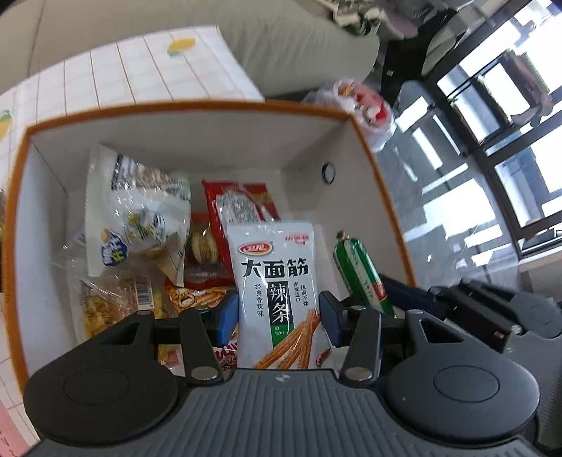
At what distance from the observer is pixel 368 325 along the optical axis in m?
0.085

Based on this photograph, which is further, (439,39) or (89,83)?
(439,39)

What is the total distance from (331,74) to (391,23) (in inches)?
18.31

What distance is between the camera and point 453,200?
161.9 cm

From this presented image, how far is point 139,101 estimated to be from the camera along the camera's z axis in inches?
10.65

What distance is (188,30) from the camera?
0.346 metres

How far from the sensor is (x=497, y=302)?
0.359 ft

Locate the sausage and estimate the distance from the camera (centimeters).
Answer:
(362,271), 15.8 centimeters

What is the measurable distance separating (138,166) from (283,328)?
15.3 centimetres

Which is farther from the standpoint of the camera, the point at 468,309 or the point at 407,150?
the point at 407,150

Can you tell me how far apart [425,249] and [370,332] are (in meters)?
1.559

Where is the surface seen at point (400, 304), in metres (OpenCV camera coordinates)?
(0.075, 0.044, 0.150)

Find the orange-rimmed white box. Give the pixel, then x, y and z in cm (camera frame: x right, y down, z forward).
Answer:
[197,137], at (-7.4, -8.4, 20.7)

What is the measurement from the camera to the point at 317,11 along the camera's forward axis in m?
0.558

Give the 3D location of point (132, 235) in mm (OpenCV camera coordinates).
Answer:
(-107, 0, 165)

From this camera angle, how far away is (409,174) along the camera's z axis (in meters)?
1.541

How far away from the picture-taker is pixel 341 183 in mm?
271

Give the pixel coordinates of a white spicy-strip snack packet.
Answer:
(278, 288)

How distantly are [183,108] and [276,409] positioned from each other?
0.629 feet

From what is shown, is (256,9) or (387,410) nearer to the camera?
(387,410)
